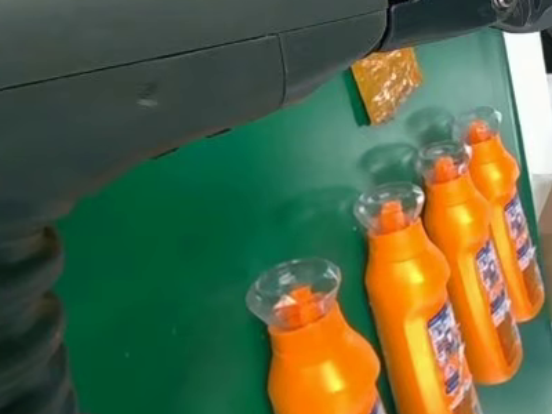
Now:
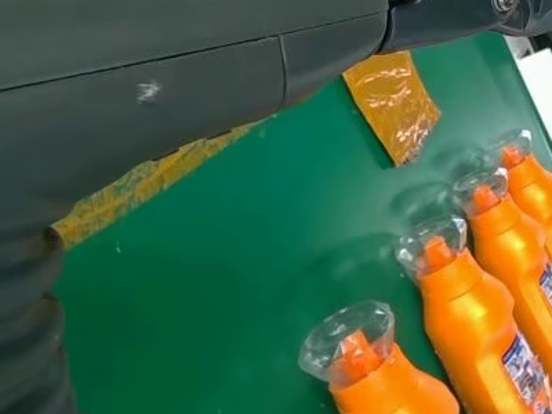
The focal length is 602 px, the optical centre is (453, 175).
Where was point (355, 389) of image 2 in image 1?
[291, 336]
